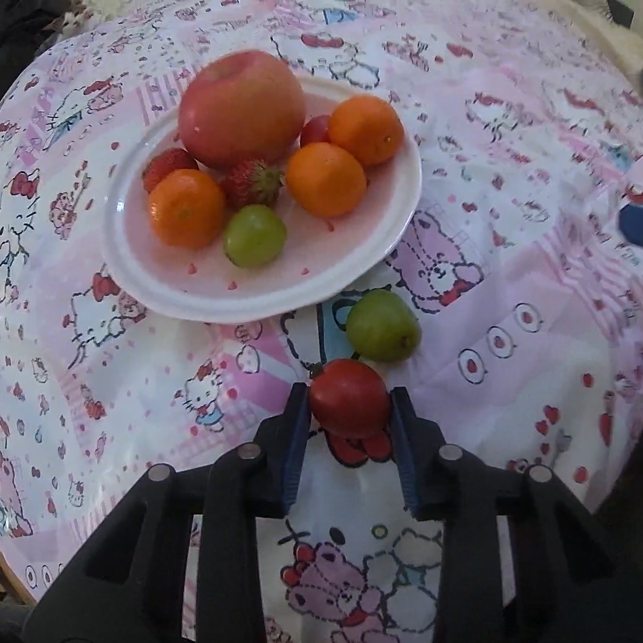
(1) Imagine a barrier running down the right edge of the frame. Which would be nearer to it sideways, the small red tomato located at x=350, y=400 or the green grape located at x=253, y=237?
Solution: the small red tomato
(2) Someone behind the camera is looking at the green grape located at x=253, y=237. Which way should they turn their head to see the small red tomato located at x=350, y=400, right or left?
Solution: right
